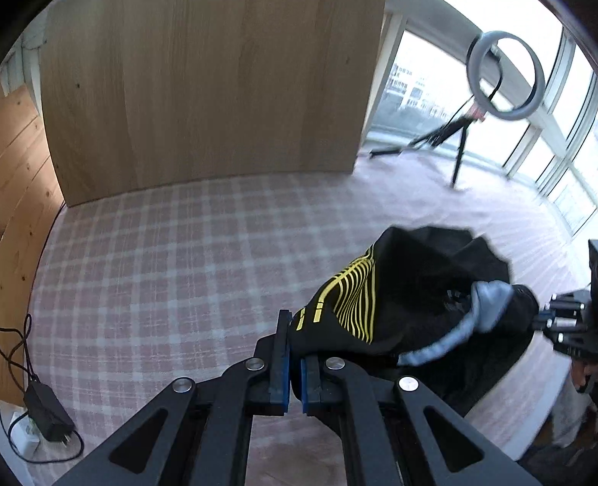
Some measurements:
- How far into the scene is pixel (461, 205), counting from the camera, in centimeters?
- Around 48.4 centimeters
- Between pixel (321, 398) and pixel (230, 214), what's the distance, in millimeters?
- Around 304 millimeters
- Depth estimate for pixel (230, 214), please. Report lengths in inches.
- Around 13.1 inches
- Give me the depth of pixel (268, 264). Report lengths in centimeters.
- Around 29.3 centimeters
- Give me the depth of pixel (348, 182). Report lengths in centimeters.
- Around 42.8 centimeters
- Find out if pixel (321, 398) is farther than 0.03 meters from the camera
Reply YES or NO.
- YES
